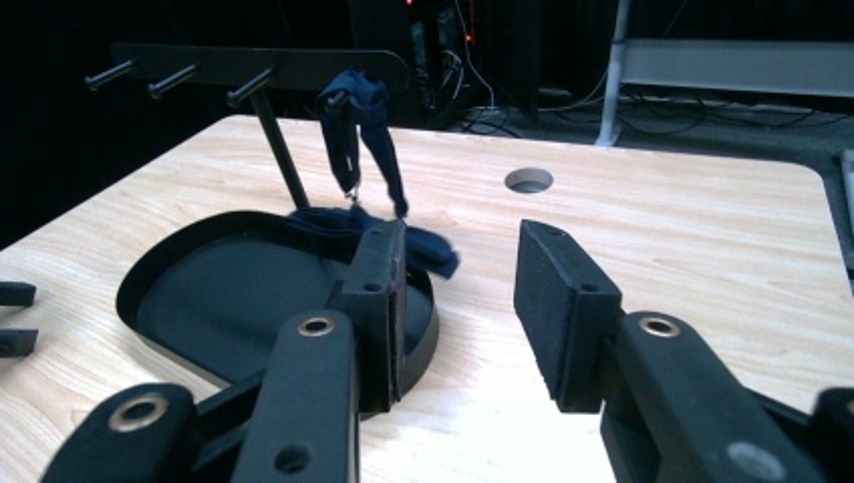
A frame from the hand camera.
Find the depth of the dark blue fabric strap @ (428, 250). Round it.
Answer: 30 cm
